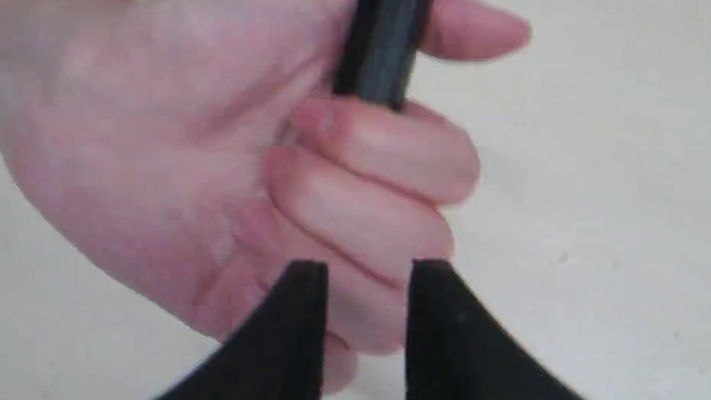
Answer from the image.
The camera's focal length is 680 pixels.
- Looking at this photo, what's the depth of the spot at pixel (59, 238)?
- approx. 0.298 meters
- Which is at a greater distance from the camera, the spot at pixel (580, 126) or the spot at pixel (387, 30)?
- the spot at pixel (580, 126)
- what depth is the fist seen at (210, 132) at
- approx. 0.174 meters
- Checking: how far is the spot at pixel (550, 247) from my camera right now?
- approx. 0.312 meters
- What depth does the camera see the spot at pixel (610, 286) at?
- approx. 0.310 meters
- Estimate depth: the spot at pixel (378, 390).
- approx. 0.295 meters
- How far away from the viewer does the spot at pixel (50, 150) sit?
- approx. 0.176 meters
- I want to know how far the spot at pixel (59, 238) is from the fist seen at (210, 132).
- approx. 0.157 meters
